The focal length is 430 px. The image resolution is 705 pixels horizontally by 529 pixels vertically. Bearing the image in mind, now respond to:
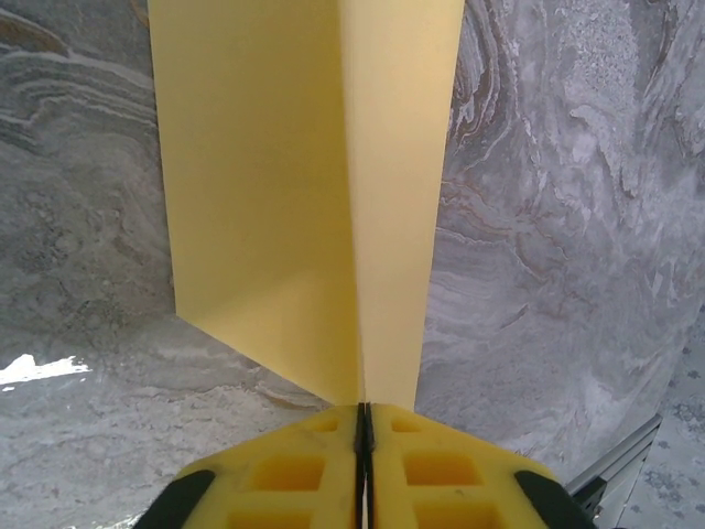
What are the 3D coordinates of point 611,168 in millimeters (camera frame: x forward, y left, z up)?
(245, -145, 55)

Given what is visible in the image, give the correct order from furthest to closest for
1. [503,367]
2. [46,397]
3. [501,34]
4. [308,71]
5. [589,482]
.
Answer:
[589,482]
[503,367]
[501,34]
[46,397]
[308,71]

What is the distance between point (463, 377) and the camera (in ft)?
0.70

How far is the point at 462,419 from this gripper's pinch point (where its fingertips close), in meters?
0.15

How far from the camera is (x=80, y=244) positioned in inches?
3.58

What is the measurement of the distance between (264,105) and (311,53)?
1.2cm

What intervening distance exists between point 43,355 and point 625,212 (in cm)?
30.9

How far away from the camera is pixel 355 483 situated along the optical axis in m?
0.06

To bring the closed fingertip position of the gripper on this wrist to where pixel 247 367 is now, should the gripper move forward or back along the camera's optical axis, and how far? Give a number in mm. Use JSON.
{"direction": "forward", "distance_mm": 36}

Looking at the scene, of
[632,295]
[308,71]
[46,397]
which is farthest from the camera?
[632,295]

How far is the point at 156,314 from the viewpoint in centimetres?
10.6

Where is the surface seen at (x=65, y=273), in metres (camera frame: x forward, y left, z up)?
(0.091, 0.062, -0.002)

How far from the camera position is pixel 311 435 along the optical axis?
73mm

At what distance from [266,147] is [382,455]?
5.6cm

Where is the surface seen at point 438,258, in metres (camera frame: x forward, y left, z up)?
(0.170, -0.032, 0.003)

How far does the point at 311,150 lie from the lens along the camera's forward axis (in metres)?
0.07

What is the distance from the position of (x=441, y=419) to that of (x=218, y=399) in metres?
0.12

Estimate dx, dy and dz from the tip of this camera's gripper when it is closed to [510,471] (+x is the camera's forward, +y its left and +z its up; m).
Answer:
(-0.032, -0.021, 0.006)

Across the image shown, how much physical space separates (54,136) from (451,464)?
0.09 meters

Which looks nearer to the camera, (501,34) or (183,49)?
(183,49)

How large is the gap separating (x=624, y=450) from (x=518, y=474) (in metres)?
0.59

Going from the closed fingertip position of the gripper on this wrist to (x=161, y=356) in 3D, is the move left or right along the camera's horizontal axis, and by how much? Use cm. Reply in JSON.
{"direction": "left", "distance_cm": 5.2}

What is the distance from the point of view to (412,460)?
2.69 inches

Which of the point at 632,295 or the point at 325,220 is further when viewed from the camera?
the point at 632,295

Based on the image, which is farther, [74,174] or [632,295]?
[632,295]

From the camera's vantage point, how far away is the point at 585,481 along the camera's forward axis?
0.45 meters

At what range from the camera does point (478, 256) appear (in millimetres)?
187
